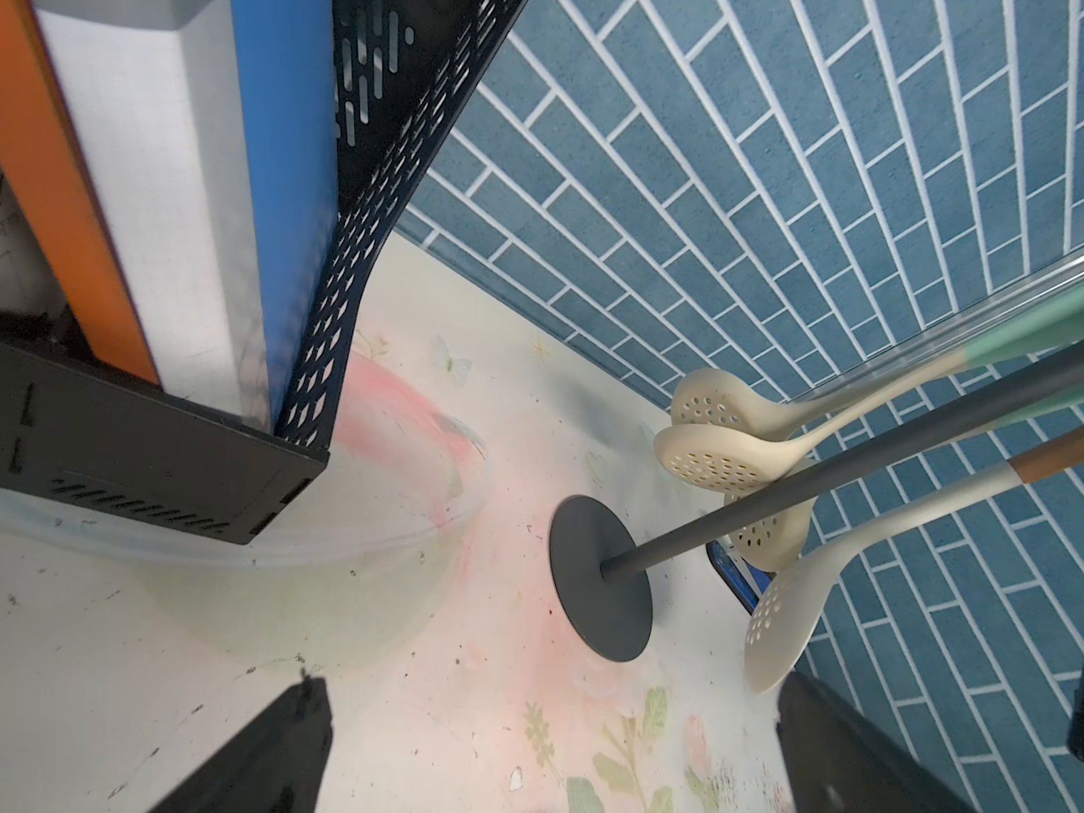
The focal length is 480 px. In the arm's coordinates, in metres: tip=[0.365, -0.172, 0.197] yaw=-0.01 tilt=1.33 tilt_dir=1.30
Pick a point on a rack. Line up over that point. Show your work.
Rack: pixel (5, 407)
Spot straight below the gripper: (210, 787)
Gap right in the image ≈ -0.116 m
Gap up in the image ≈ 0.077 m
Image right, in the arm's axes = (cos(yaw), sin(yaw)) = (cos(-0.01), sin(-0.01)) = (1.000, -0.010)
Image up, in the arm's axes = (-sin(yaw), cos(yaw)) = (0.010, 1.000)
Move = gap right × image right + gap up × image up = -0.116 × (1.000, -0.010) + 0.077 × (0.010, 1.000) = (-0.115, 0.078) m
New position = tip + move = (0.365, -0.172) + (-0.115, 0.078) = (0.250, -0.094) m
Length of the move = √((-0.115)² + 0.078²) = 0.139 m
Lined up before the move (within 0.02 m)? 0.139 ≥ 0.02, so no
